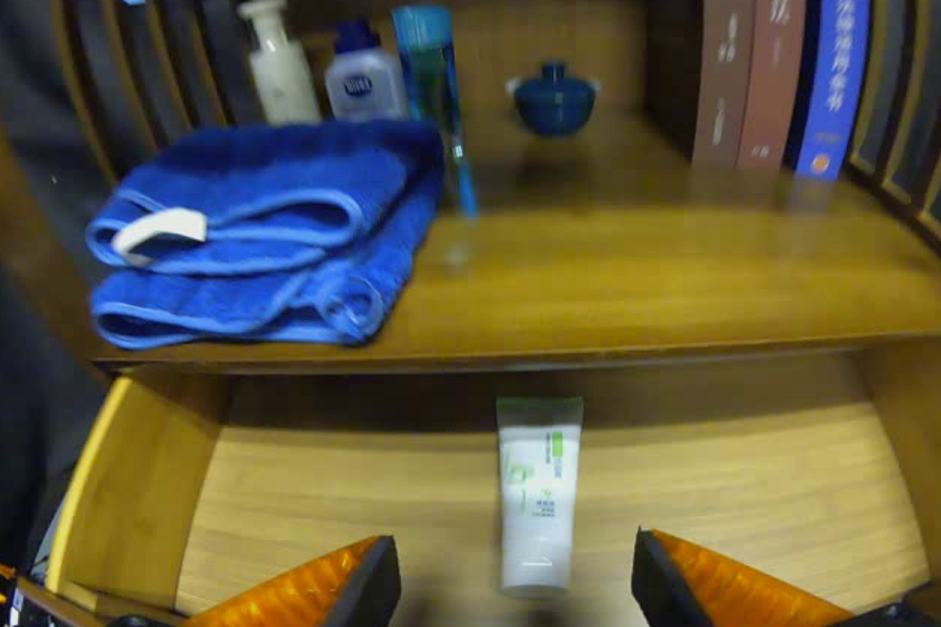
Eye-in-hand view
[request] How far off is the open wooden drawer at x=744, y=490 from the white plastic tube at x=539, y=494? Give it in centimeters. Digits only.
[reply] 12.1
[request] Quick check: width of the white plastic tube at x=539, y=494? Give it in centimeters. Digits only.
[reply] 4.1
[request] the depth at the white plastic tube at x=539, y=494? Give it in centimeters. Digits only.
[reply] 25.5
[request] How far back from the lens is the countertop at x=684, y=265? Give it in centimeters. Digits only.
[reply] 23.3
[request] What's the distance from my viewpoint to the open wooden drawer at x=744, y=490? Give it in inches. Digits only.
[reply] 10.0
